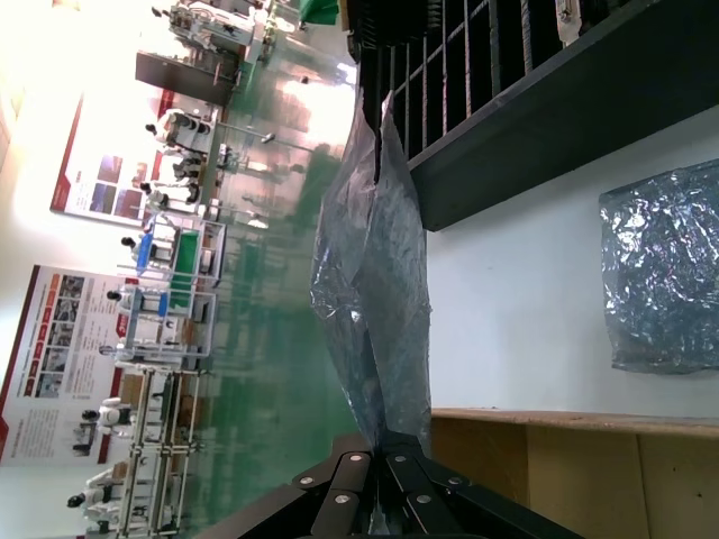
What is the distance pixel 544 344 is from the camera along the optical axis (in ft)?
1.549

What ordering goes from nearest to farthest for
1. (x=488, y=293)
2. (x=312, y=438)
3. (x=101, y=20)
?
(x=488, y=293) → (x=312, y=438) → (x=101, y=20)

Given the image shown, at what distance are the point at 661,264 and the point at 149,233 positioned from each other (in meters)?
6.421

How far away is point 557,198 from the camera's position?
49.1cm

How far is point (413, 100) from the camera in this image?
1.845ft

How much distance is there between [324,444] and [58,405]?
5.158m

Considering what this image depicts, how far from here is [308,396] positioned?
3.281 metres

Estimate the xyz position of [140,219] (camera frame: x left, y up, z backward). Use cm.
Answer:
(340.8, 75.6, -693.4)

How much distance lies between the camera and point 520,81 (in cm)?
35.2

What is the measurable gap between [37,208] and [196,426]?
396.9 cm

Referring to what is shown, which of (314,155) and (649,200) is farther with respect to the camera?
(314,155)

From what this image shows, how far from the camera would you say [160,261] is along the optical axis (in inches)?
243.62

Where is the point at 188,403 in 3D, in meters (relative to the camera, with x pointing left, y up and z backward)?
(2.296, -1.860, -5.981)

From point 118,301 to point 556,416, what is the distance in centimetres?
717.8

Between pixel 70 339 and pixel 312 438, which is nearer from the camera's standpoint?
pixel 312 438

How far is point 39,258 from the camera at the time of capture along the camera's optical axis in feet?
20.849

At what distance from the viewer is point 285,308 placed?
401.4 centimetres

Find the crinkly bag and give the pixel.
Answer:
[376,292]
